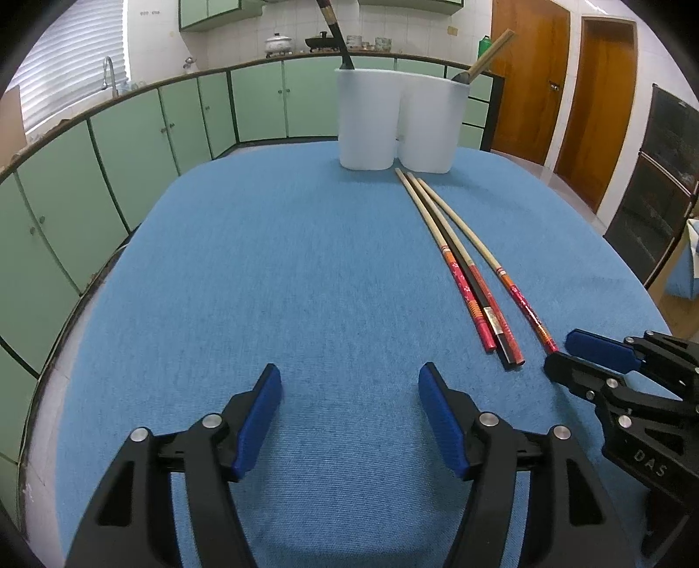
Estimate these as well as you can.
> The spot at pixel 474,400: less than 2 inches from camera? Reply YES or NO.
NO
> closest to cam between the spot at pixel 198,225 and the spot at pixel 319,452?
the spot at pixel 319,452
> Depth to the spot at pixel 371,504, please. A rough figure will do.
about 3 inches
